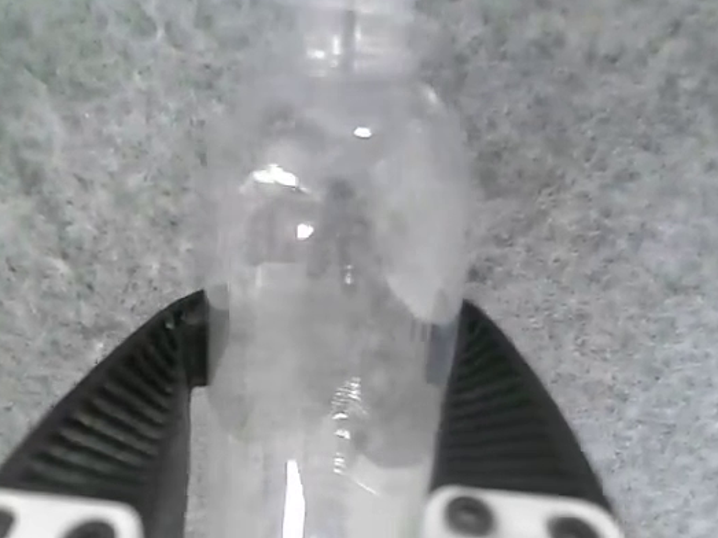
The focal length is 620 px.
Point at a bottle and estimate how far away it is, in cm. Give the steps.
Pixel: (339, 183)
Endpoints: (212, 249), (466, 254)
Apparent span = sqrt((466 - 212)^2 + (254 - 249)^2) = 254 px
Real span ≈ 5.4 cm
Depth = focal length * real span / apparent span = 620 * 5.4 / 254 = 13.2 cm
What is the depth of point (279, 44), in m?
0.117
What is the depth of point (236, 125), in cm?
12.2
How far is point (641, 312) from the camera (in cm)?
14.6
